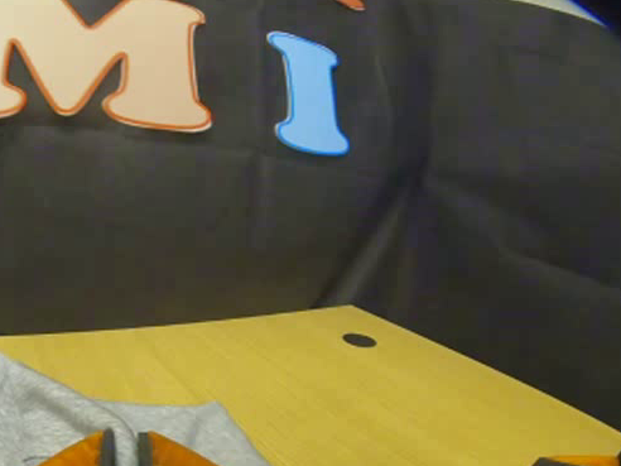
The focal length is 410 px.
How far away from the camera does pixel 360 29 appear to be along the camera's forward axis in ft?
2.33

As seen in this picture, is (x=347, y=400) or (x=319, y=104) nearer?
(x=347, y=400)

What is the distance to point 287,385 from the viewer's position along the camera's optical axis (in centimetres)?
40.9

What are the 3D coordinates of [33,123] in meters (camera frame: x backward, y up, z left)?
(-0.353, 0.152, 0.285)

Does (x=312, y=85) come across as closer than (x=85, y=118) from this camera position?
No

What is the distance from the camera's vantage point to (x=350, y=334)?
1.975 feet

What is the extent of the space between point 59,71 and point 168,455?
443mm

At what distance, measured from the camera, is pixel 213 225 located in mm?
543

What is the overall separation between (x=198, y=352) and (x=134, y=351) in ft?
0.26

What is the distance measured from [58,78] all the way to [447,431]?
591 millimetres

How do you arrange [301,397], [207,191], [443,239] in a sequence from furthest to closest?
[443,239] → [207,191] → [301,397]

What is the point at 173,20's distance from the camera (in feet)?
1.49

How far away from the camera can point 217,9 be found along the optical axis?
0.51 m

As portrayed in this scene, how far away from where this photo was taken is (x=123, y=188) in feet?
1.46

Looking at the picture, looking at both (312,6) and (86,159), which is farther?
(312,6)

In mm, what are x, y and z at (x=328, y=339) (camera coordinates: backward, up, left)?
(-568, -168, -33)

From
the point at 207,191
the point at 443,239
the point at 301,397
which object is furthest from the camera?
the point at 443,239

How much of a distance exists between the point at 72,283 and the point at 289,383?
29.3cm

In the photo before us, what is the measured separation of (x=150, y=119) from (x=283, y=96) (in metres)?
0.22

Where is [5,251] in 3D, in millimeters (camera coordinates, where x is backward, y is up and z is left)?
(-353, -16, 333)

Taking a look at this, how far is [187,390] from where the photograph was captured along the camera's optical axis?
0.35 m

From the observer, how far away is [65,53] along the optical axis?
0.36 metres

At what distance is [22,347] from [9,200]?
199 millimetres
